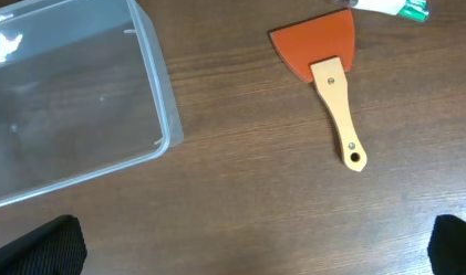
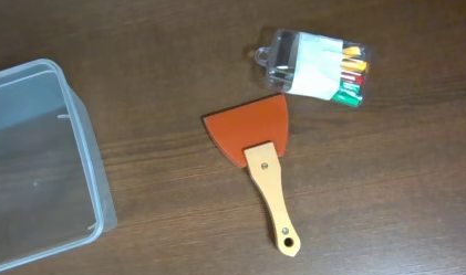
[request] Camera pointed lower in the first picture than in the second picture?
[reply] Yes
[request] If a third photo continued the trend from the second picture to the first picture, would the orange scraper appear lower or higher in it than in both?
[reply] Higher
